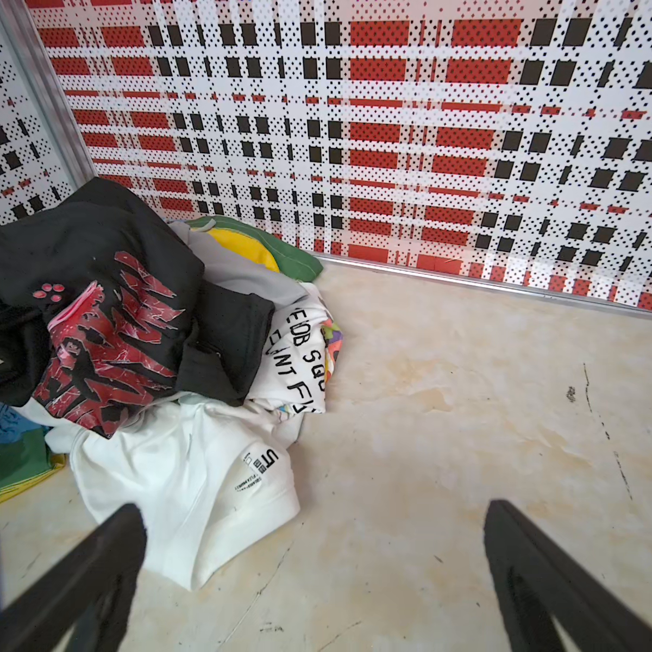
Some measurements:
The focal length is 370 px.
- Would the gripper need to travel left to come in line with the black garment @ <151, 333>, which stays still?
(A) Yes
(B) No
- A
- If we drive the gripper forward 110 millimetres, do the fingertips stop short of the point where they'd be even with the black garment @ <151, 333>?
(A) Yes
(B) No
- A
